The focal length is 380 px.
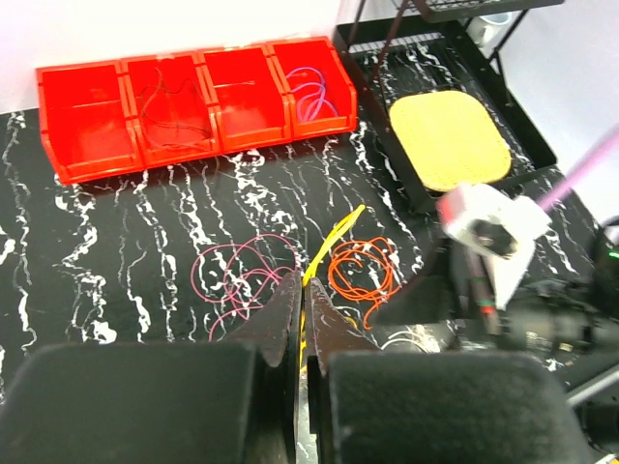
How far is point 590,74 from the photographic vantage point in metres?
0.697

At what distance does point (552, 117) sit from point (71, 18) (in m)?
0.882

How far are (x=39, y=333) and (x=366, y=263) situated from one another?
470mm

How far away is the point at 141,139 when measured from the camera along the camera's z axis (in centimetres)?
56.1

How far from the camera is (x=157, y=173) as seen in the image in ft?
2.012

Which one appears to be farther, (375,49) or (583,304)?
(375,49)

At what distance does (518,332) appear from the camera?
25.3cm

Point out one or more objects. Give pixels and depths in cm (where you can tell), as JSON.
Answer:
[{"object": "coiled orange cable", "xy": [360, 271]}, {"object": "thin yellow cable", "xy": [335, 239]}, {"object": "woven yellow mat", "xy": [451, 135], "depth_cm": 66.6}]

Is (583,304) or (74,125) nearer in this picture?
(583,304)

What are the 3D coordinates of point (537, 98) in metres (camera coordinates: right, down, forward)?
(0.485, -0.295, 0.799)

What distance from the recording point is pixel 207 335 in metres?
0.525

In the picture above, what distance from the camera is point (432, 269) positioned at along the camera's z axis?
318 millimetres

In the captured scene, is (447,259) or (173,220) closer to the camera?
(447,259)

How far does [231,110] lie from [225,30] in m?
0.130

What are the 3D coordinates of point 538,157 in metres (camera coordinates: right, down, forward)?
(0.428, -0.148, 0.703)

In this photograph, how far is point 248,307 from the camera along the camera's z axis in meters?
0.550

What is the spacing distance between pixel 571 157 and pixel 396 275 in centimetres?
48.6

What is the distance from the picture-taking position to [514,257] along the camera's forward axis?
227 mm
